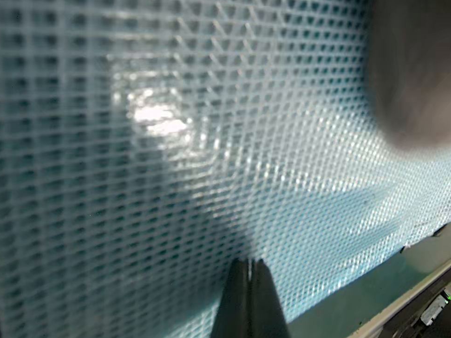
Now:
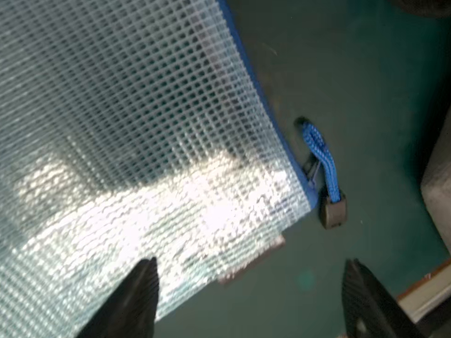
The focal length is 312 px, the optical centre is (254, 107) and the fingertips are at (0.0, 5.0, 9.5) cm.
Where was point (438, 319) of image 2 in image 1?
[393, 323]
